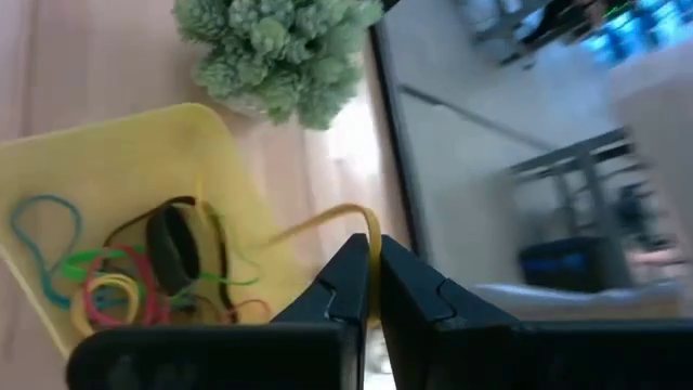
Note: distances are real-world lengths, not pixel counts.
How far is point (632, 101) from point (289, 101)?
=> 184 millimeters.
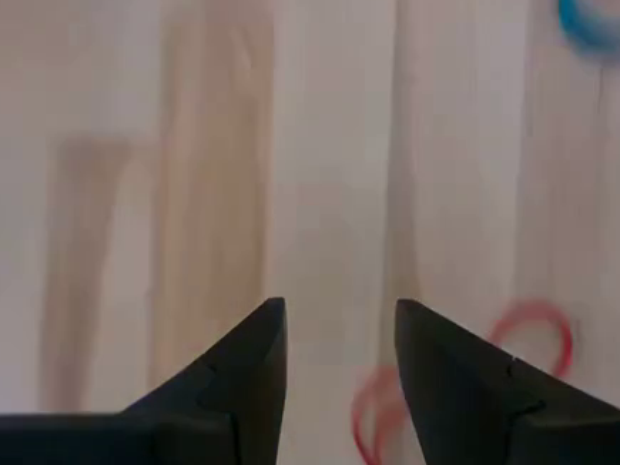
How far is point (314, 63) from point (600, 318)?
=> 136 millimeters.
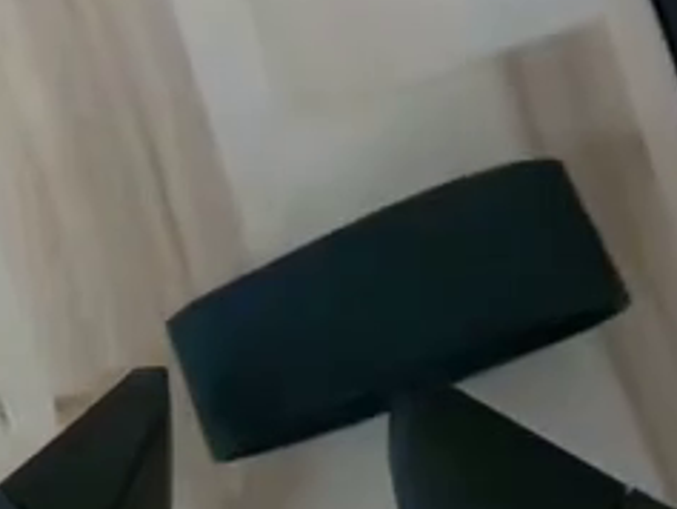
How far is the dark stubby block at pixel (392, 307) from point (278, 78)?
=> 36 millimeters.
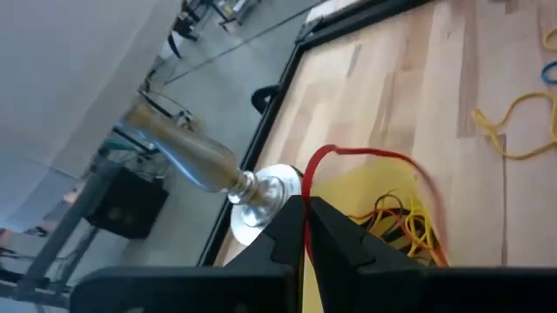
How far is point (48, 92) from point (190, 224)?
=> 2176 millimeters.
